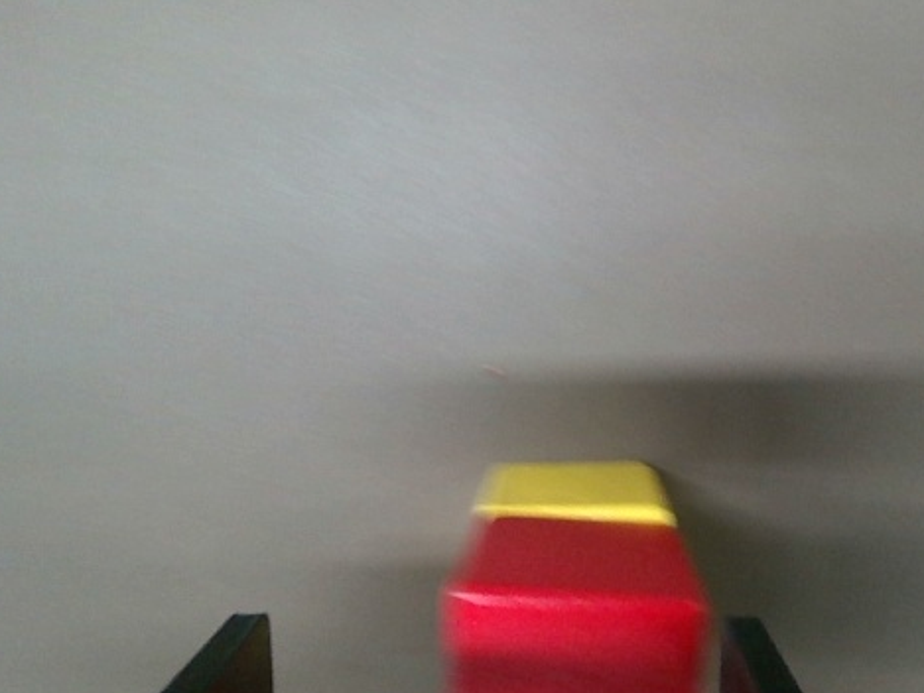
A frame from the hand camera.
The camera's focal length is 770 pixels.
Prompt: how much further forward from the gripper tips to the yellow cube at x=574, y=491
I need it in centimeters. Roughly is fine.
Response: 5cm.

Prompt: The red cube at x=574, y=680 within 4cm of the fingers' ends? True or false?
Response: True.

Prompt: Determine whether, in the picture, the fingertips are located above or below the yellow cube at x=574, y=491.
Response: Below.

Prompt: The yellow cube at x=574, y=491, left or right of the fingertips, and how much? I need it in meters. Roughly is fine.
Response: Right: 0.02m.

